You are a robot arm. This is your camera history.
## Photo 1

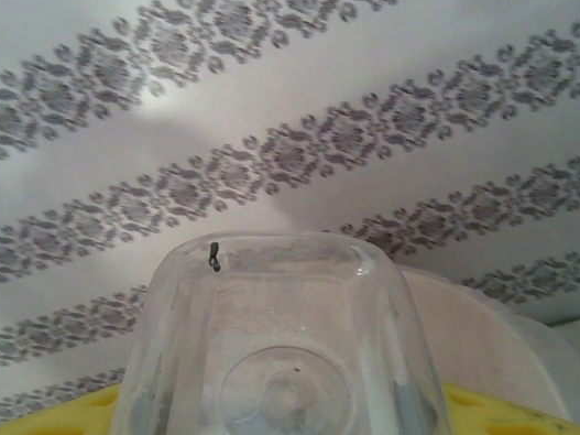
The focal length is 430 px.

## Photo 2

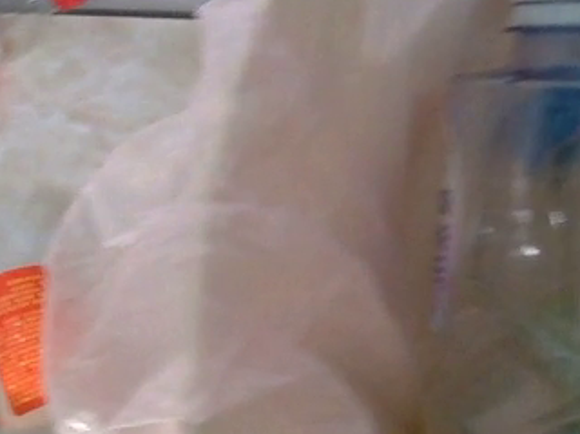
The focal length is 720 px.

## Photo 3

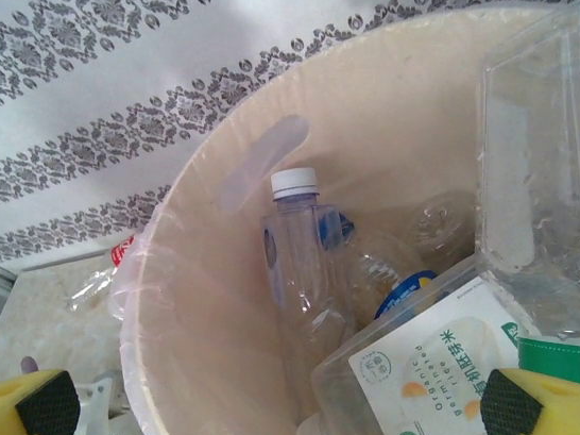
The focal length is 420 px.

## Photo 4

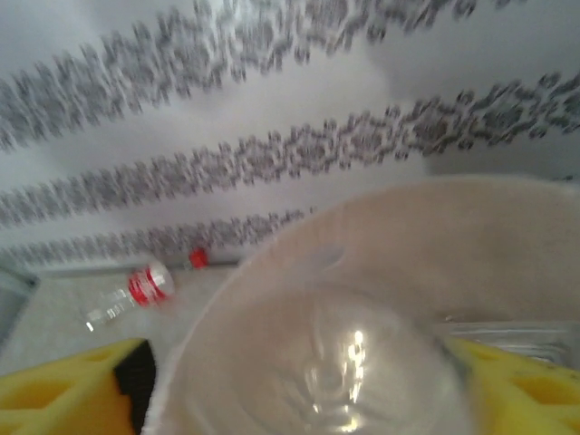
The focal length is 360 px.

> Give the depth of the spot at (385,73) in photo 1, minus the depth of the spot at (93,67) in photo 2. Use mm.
-102 mm
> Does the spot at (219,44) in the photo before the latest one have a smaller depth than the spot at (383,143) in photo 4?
No
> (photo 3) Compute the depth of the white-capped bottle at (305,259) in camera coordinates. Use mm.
Approximately 286 mm
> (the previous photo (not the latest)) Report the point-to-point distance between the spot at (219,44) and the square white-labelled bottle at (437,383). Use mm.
Approximately 366 mm
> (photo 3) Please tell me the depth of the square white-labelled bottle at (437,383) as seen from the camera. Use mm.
Approximately 197 mm
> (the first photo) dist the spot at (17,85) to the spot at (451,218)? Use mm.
Approximately 451 mm
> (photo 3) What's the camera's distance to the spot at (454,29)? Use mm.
Approximately 239 mm
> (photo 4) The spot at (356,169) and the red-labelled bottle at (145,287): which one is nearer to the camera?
The spot at (356,169)
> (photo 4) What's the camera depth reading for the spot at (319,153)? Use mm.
Approximately 377 mm
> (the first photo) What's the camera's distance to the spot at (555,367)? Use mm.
Approximately 225 mm
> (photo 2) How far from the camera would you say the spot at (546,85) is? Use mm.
Approximately 155 mm
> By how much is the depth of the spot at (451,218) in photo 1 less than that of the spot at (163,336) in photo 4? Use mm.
90 mm
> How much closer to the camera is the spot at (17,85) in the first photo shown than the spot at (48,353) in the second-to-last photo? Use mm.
281 mm
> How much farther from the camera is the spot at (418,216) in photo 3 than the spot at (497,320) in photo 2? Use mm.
195 mm
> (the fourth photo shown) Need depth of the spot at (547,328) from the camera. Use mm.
Approximately 245 mm
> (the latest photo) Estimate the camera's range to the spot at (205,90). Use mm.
Approximately 327 mm
